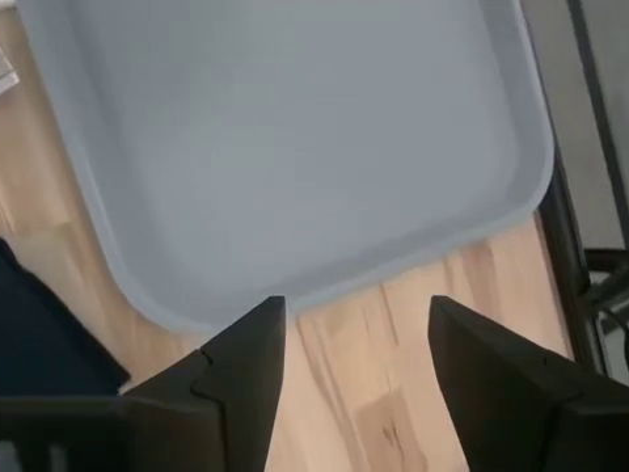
3D dist the surface at [459, 298] to the surface at [467, 283]: 14 millimetres
Distance (the surface at [548, 275], the surface at [194, 89]): 338 millimetres
measured depth of the surface at [599, 137]: 1665 millimetres
range to the surface at [548, 275]: 386 millimetres
distance camera to the surface at [194, 89]: 272 millimetres
sensor-to-surface at [459, 298] distance: 348 millimetres
the surface at [207, 144] to the surface at [401, 192] straight line: 147 millimetres
